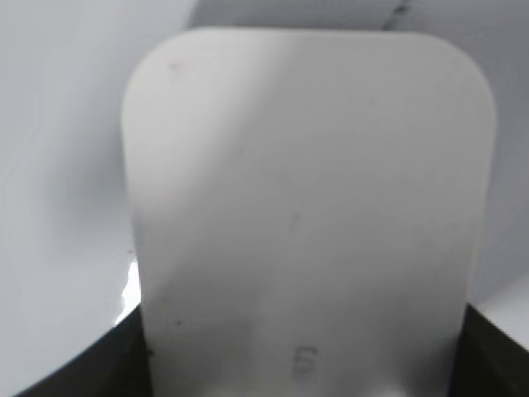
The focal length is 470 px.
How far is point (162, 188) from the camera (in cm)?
8.0
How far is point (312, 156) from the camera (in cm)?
7.7
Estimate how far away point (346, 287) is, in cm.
8.4
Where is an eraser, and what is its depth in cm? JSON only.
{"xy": [302, 244], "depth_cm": 8.2}
